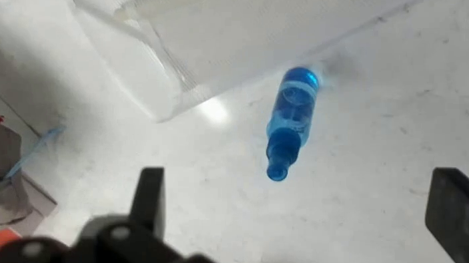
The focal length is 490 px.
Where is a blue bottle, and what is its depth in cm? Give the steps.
Pixel: (289, 120)
Edges: (270, 118), (310, 130)
Size in the image = sqrt((310 - 270)**2 + (130 - 118)**2) = 42 px
True size ~ 3.1 cm
Distance from the camera = focal length * true size / size in the image = 490 * 3.1 / 42 = 36.2 cm
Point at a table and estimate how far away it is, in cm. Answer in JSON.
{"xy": [439, 116], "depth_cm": 40.5}
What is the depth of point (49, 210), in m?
0.604
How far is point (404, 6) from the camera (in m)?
0.364
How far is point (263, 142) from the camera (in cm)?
46.9
